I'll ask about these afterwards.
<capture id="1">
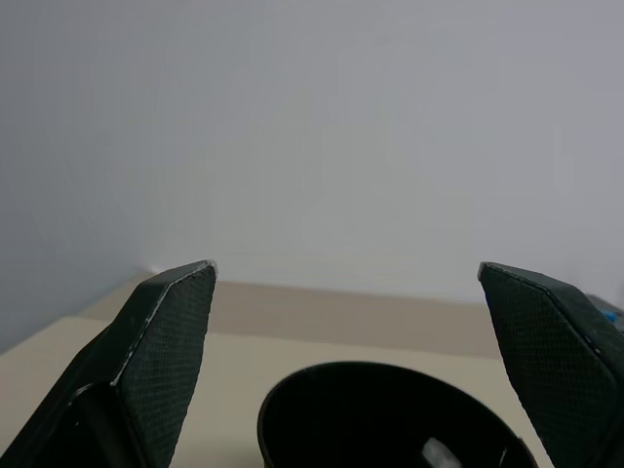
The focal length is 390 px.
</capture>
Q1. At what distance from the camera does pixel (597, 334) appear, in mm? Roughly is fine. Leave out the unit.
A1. 63

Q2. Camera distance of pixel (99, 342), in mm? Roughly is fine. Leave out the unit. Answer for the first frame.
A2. 61

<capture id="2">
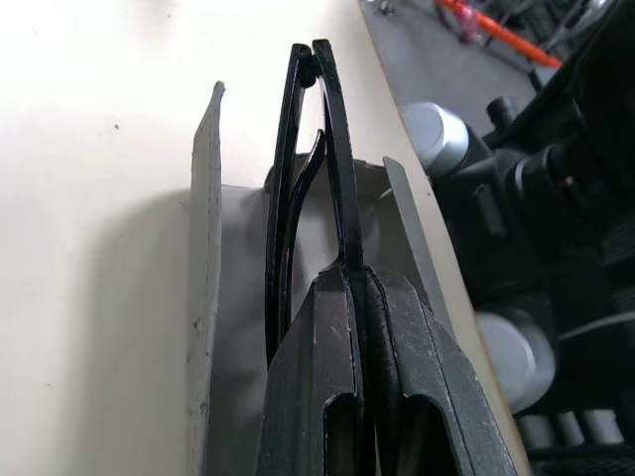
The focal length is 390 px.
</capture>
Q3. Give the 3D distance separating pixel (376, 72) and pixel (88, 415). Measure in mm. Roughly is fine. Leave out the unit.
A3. 225

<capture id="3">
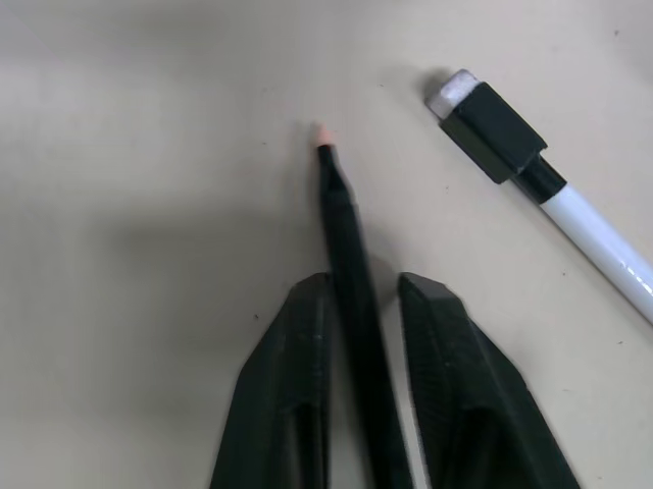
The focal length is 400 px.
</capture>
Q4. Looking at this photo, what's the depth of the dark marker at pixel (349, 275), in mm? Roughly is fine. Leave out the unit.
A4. 95

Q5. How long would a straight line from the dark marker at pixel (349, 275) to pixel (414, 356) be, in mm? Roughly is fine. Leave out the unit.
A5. 24

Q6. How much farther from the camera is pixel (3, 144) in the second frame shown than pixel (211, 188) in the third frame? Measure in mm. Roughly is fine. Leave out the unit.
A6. 23

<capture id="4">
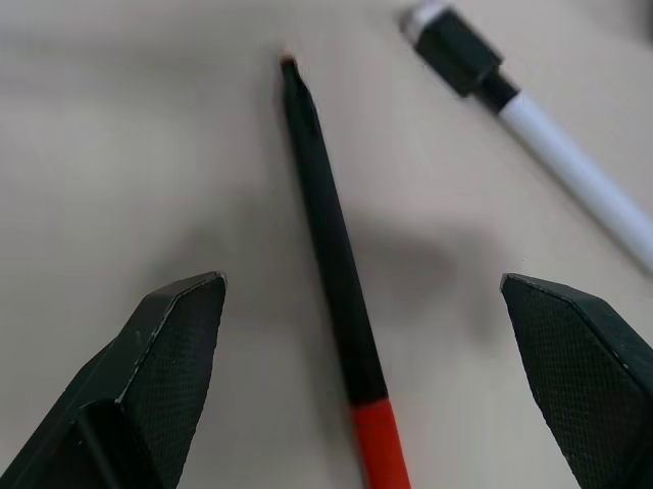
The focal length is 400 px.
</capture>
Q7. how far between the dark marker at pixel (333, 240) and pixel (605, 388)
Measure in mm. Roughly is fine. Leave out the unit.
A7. 68

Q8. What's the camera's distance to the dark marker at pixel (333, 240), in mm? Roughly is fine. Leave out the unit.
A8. 111

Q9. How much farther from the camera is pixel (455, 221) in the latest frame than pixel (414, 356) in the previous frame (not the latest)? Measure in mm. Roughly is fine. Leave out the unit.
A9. 38

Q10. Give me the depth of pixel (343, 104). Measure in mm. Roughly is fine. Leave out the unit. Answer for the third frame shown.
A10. 109

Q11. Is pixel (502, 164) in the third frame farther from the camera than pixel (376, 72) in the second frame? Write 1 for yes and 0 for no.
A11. 0

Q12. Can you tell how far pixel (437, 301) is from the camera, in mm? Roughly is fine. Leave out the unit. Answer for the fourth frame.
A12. 114

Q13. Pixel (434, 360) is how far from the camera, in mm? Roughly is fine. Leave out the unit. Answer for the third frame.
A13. 71

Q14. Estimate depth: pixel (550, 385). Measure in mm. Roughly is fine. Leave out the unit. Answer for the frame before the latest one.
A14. 106

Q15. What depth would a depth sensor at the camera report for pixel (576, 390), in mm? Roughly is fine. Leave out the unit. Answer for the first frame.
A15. 64

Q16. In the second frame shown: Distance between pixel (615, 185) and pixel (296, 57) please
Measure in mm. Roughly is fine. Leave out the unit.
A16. 265

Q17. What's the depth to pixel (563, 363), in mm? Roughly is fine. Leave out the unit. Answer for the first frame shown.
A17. 67

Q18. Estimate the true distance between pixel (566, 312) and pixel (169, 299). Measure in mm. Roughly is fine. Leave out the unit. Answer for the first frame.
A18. 73

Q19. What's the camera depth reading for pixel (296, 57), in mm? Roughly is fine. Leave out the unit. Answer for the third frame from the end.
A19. 113

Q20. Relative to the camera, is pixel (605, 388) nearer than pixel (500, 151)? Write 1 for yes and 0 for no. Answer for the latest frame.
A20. 1

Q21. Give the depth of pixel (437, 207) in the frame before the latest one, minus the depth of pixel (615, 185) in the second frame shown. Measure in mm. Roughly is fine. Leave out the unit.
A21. -160

